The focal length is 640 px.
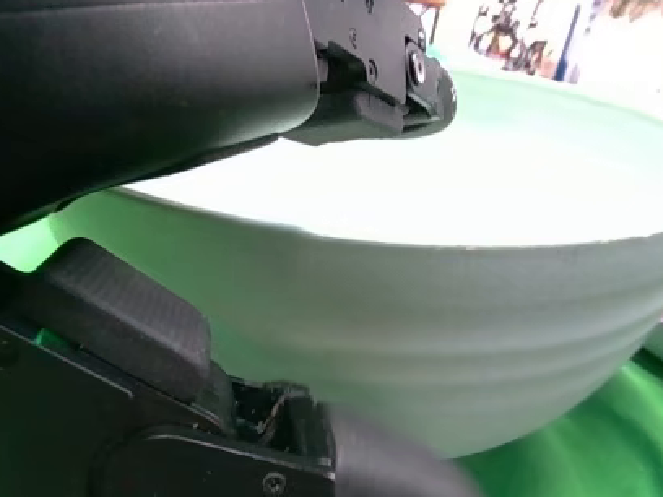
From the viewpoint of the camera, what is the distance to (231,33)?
0.285ft

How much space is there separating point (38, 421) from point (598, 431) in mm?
202

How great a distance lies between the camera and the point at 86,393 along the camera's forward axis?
87mm

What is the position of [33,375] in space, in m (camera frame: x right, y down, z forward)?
(-0.040, 0.017, 0.085)

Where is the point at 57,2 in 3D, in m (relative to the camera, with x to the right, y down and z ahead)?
(-0.029, -0.026, 0.069)

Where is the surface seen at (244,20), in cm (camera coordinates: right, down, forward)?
(-1.2, -3.1, 9.0)

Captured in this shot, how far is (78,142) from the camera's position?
72 millimetres

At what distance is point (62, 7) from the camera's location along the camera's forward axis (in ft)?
0.23

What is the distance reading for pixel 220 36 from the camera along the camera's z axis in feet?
0.28

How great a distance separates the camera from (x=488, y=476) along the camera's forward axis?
196 mm

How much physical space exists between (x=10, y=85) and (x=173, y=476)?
0.06m

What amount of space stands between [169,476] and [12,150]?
0.164ft

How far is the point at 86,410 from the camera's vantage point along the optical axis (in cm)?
8.8

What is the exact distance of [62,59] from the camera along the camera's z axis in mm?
69

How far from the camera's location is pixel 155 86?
77mm
